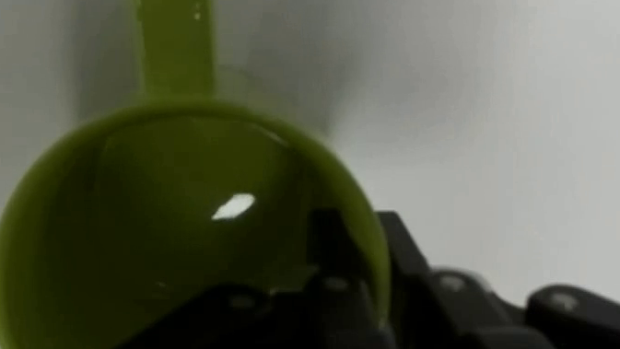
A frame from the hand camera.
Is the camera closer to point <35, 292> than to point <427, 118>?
yes

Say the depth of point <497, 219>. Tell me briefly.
About 9.6 inches.

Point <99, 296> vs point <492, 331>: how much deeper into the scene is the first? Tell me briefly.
3.1 inches more distance.

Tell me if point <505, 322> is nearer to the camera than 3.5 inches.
no

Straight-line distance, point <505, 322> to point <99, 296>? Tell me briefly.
The distance is about 4.6 inches.

